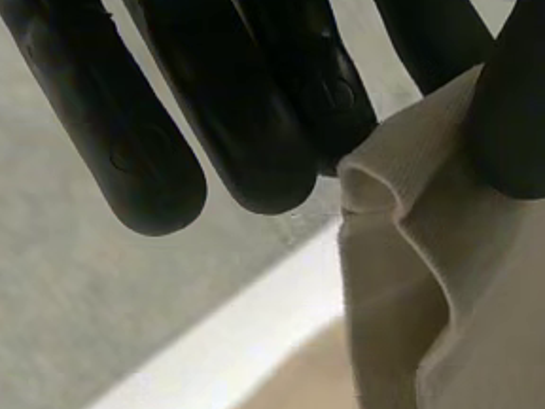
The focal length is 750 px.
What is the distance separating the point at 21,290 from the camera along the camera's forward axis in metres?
0.794

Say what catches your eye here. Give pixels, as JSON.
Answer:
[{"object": "cloth", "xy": [428, 311]}]

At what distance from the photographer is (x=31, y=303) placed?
31.38 inches

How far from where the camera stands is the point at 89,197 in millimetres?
805

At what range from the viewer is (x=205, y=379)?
714 millimetres

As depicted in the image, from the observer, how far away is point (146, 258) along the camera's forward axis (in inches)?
32.56

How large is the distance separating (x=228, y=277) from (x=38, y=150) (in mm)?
242

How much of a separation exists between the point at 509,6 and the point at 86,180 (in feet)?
1.845

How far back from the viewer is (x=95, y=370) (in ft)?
2.693

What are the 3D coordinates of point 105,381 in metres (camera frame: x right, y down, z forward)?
(-0.179, 0.192, 0.824)

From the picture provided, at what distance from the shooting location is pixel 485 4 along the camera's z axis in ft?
3.020

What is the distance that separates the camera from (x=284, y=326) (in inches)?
27.82

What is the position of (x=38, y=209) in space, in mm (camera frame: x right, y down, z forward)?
(-237, 5, 792)
